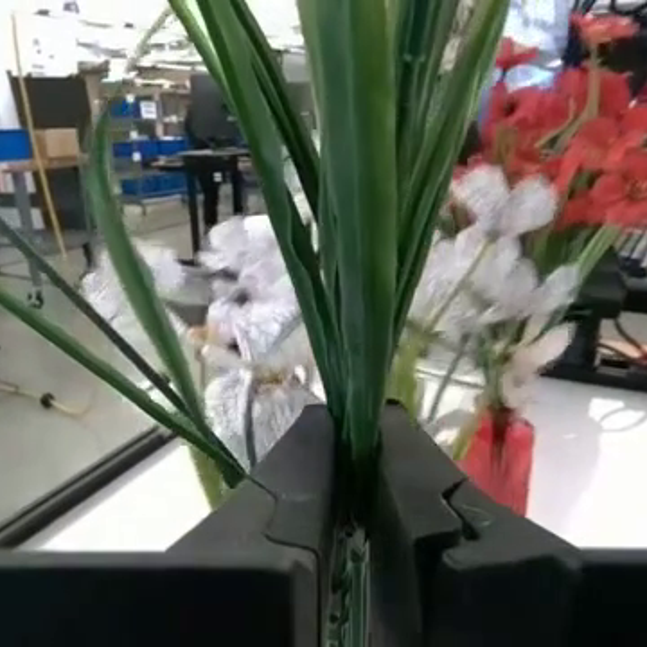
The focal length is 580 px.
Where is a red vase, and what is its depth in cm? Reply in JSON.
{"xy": [502, 457], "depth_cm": 41.2}
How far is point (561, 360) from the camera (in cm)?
77.1
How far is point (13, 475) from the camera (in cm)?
225.4
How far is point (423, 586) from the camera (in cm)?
6.0
